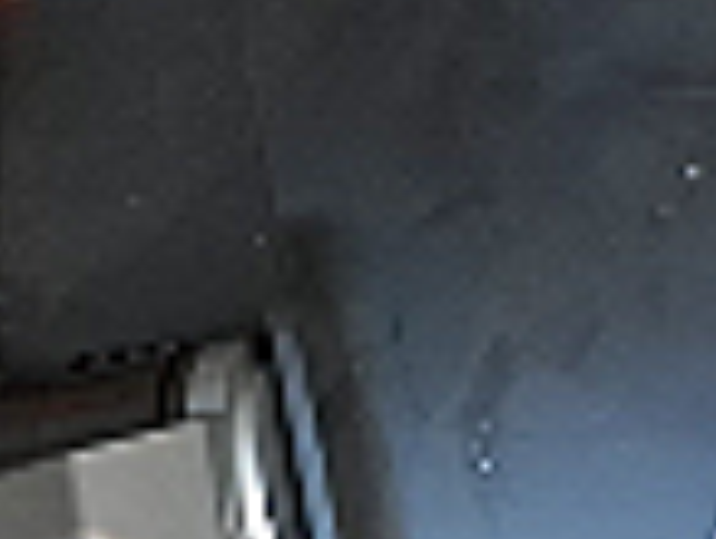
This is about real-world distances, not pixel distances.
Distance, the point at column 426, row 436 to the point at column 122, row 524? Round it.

The distance of the point at column 426, row 436 from the point at column 122, row 524 is about 17 cm.

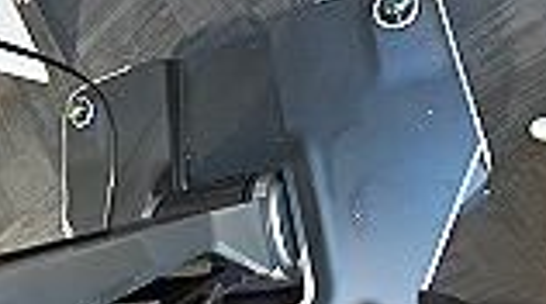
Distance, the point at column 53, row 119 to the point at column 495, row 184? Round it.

The distance of the point at column 53, row 119 from the point at column 495, row 184 is about 116 cm.

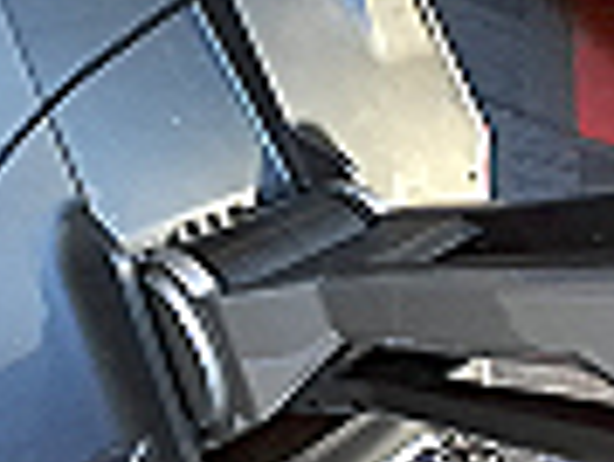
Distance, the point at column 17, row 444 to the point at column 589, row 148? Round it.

The distance of the point at column 17, row 444 from the point at column 589, row 148 is about 119 cm.

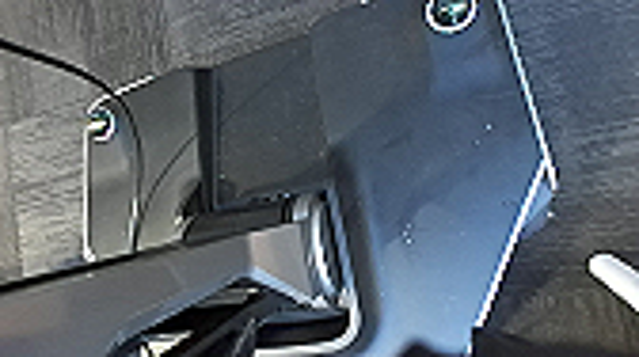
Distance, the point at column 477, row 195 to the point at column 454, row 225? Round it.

The distance of the point at column 477, row 195 from the point at column 454, row 225 is about 4 cm.

